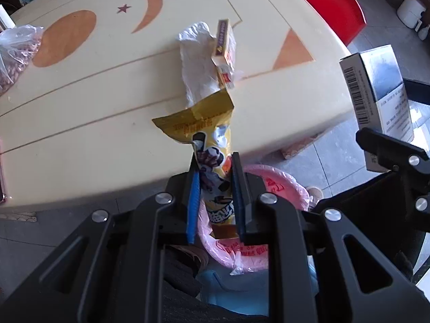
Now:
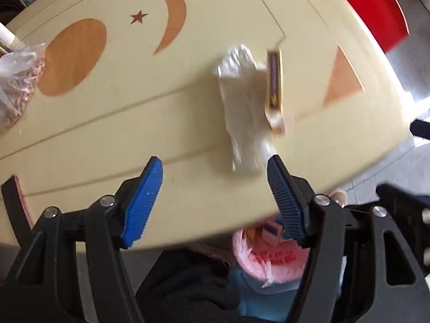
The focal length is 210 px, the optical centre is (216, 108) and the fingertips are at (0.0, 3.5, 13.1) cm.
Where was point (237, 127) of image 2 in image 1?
[192, 79]
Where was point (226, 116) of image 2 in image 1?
[183, 70]
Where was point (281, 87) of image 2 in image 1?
[227, 43]
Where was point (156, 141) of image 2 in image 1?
[124, 94]
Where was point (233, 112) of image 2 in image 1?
[188, 66]
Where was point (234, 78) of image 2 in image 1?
[192, 41]
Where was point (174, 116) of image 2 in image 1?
[142, 75]
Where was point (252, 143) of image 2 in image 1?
[203, 90]
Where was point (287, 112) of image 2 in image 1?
[237, 70]
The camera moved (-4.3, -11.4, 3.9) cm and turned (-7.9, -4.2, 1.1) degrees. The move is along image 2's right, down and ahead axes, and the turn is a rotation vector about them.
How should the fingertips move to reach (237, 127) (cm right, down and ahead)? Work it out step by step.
Same point in image 1: (192, 79)
Lens distortion: small
Corrected for the turn = (192, 79) rotated by (7.9, 4.2, -1.1) degrees = (206, 49)
Parallax in y = 49 - 127 = -78 px
Pixels from centre = 49 - 108 = -59 px
Depth = (focal length * move down - pixels from centre * move ahead) / parallax = (210 * (-11.4) - (-59) * 3.9) / (-78) = (-2394 - (-230.1)) / (-78) = -2163.9 / (-78) = 27.7 cm
Right of the camera = (x - centre x) * depth / focal length = (237 - 216) * 27.7 / 210 = 2.8 cm
Down from the camera = (y - centre y) * depth / focal length = (127 - 108) * 27.7 / 210 = 2.5 cm
From the fingertips = (right, down, depth) - fingertips = (2.8, 2.5, 27.7) - (0.0, 3.5, 13.1) = (2.8, -1.0, 14.6) cm
Between the fingers? no
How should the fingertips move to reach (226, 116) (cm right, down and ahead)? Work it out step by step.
Same point in image 1: (183, 70)
Lens distortion: small
Corrected for the turn = (183, 70) rotated by (7.9, 4.2, -1.1) degrees = (197, 40)
Parallax in y = 40 - 116 = -76 px
Pixels from centre = 40 - 108 = -68 px
Depth = (focal length * move down - pixels from centre * move ahead) / parallax = (210 * (-11.4) - (-68) * 3.9) / (-76) = (-2394 - (-265.2)) / (-76) = -2128.8 / (-76) = 28.0 cm
Right of the camera = (x - centre x) * depth / focal length = (226 - 216) * 28.0 / 210 = 1.3 cm
Down from the camera = (y - centre y) * depth / focal length = (116 - 108) * 28.0 / 210 = 1.1 cm
From the fingertips = (right, down, depth) - fingertips = (1.3, 1.1, 28.0) - (0.0, 3.5, 13.1) = (1.3, -2.4, 14.9) cm
Between the fingers? no
